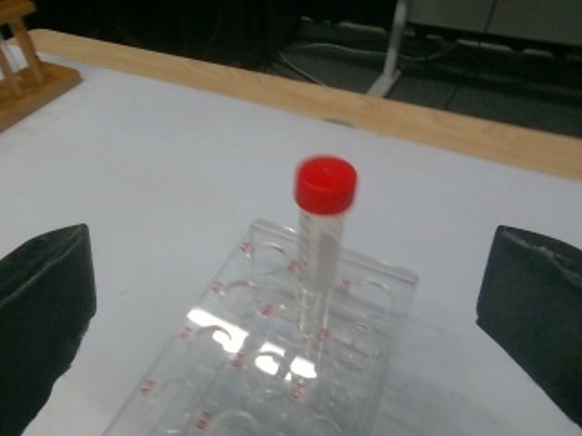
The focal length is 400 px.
the cap at pixel (x=326, y=177) depth estimate:
5.1 inches
the cap at pixel (x=326, y=177) width estimate:
0.8 inches
